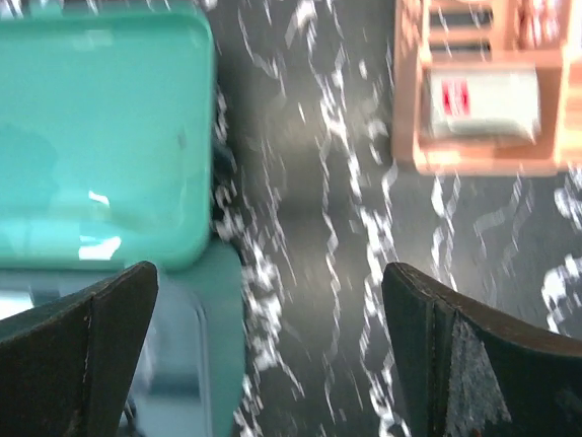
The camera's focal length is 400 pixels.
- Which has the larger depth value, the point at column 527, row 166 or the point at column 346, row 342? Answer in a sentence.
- In terms of distance to the camera, between the point at column 527, row 166 and the point at column 346, row 342 the larger belongs to the point at column 346, row 342.
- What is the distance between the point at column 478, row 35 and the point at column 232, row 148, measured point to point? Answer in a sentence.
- Taking depth into account, the point at column 478, row 35 and the point at column 232, row 148 are 21.2 centimeters apart.
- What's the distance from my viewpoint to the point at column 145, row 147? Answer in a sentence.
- The point at column 145, row 147 sits 25.7 centimeters from the camera.
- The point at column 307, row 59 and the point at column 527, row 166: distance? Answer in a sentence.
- The distance separating the point at column 307, row 59 and the point at column 527, row 166 is roughly 18.1 centimeters.
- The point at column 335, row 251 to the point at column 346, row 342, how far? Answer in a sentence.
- As the crow flies, the point at column 335, row 251 to the point at column 346, row 342 is 8.5 centimeters.
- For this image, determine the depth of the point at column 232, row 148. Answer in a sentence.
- In camera coordinates, the point at column 232, row 148 has a depth of 34.0 centimeters.
